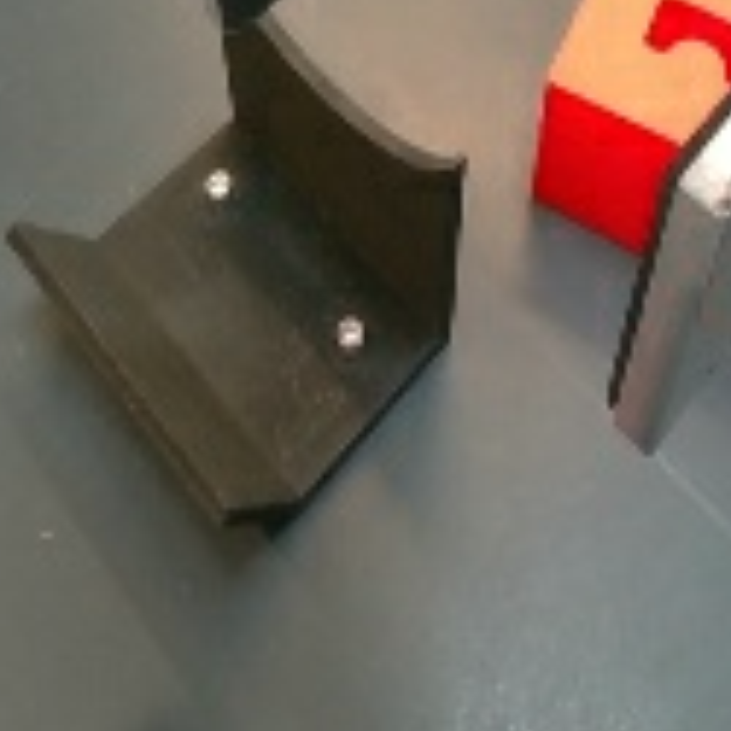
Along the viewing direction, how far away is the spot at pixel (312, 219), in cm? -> 36.0
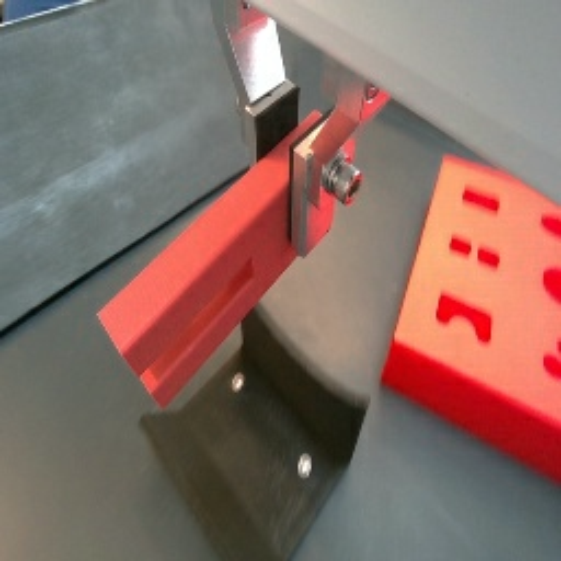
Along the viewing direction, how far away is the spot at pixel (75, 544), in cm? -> 23.6
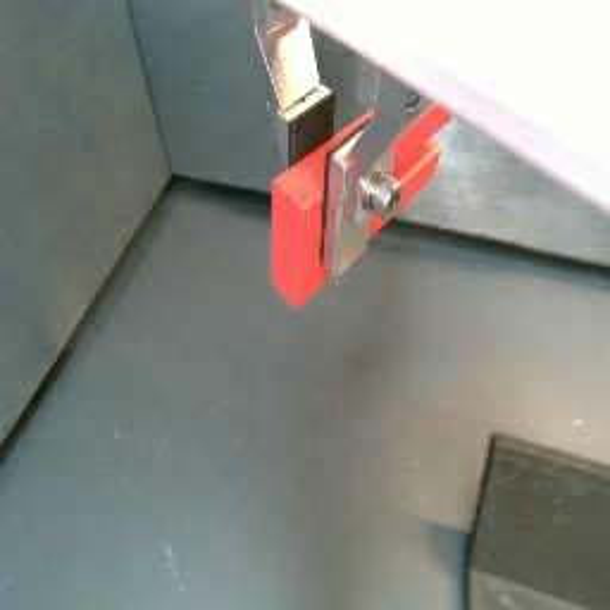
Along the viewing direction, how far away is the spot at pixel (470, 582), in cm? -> 14.1
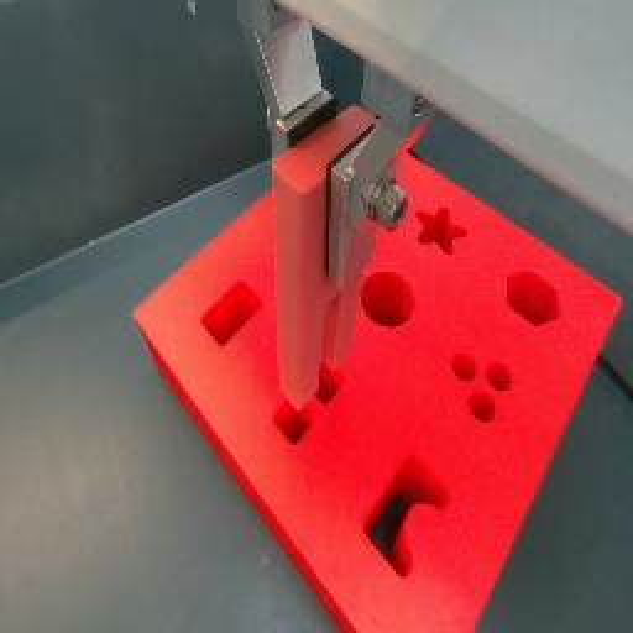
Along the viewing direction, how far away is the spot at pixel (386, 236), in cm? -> 28.0
